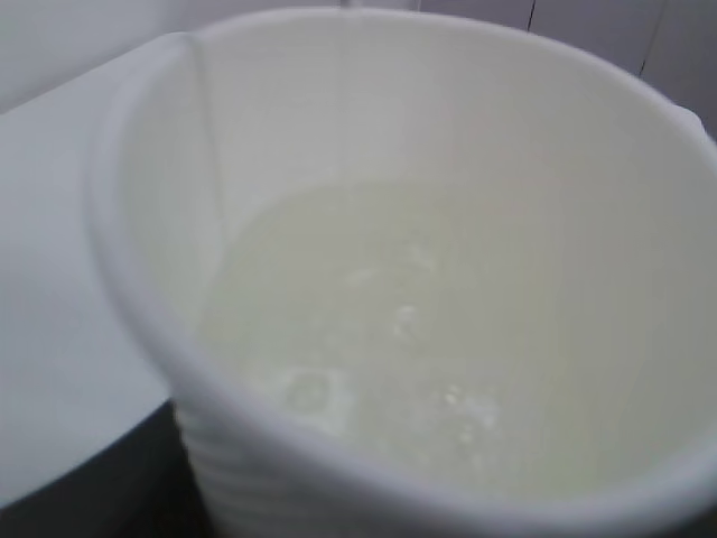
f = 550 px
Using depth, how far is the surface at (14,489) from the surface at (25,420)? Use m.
0.032 meters.
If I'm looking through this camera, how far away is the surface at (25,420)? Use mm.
238 millimeters.
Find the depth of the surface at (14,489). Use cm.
21.4 centimeters.
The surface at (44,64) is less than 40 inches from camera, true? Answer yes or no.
Yes.
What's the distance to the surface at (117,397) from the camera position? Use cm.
25.0 centimeters.
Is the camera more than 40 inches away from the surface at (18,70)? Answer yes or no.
No.
